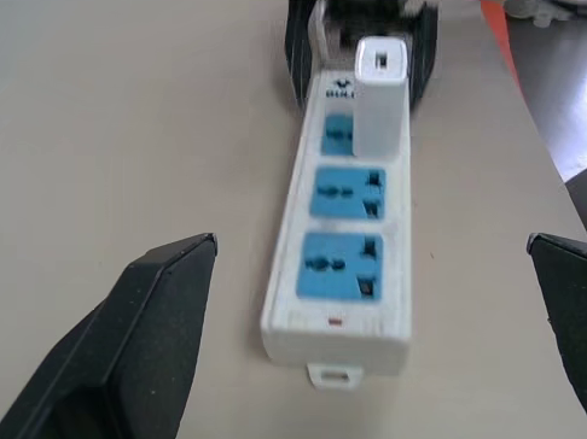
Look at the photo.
Prompt: Looking at this photo, what's the depth of the surface at column 371, row 393?
A: 20 millimeters
B: 43 millimeters
C: 90 millimeters
D: 190 millimeters
Response: D

Prompt: Looking at this photo, what's the depth of the surface at column 274, row 285?
A: 372 millimeters
B: 185 millimeters
Response: B

Prompt: Looking at this photo, what's the depth of the surface at column 83, row 394?
A: 60 millimeters
B: 122 millimeters
C: 15 millimeters
D: 30 millimeters
Response: A

Prompt: Looking at this photo, what's the depth of the surface at column 163, row 57?
A: 723 millimeters
B: 375 millimeters
Response: B

Prompt: Looking at this photo, what's the depth of the surface at column 458, row 277?
A: 219 millimeters
B: 345 millimeters
Response: A

Prompt: Looking at this photo, what's the depth of the surface at column 175, row 249?
A: 91 millimeters
B: 162 millimeters
C: 287 millimeters
D: 510 millimeters
Response: A

Prompt: Find the depth of the surface at column 377, row 214.
A: 418 millimeters
B: 204 millimeters
Response: B

Prompt: Measure the straight-line distance from the surface at column 274, row 285 to the surface at column 371, row 393.
A: 42 millimeters
B: 59 millimeters
C: 119 millimeters
D: 84 millimeters
Response: B

